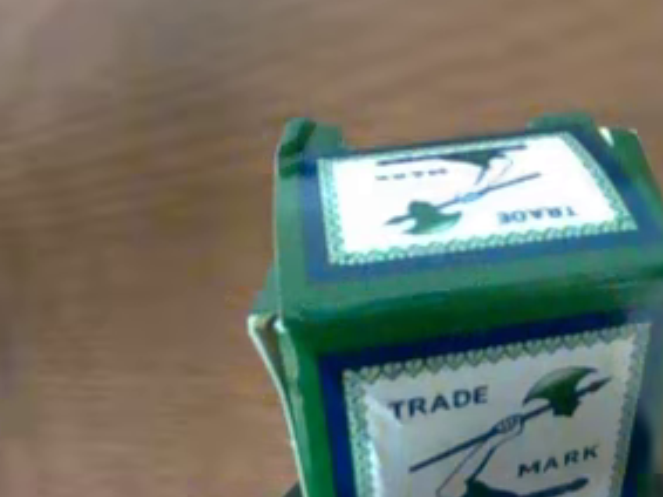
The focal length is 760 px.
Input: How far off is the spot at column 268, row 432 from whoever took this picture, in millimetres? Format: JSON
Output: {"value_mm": 194}
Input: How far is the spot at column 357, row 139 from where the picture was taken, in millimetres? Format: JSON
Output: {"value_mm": 187}
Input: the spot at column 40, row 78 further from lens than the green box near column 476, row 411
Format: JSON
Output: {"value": true}
